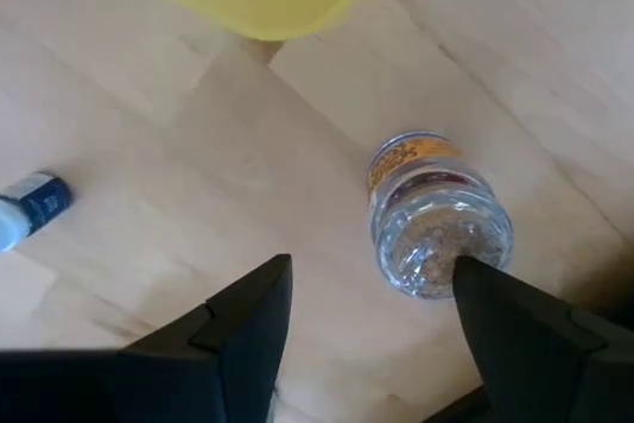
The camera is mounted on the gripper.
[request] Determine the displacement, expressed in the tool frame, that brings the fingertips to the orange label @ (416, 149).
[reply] 1.5 cm right, 2.8 cm up, 3.6 cm forward
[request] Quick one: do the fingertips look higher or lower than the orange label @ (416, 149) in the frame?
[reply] Lower
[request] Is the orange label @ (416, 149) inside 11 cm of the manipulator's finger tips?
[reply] Yes
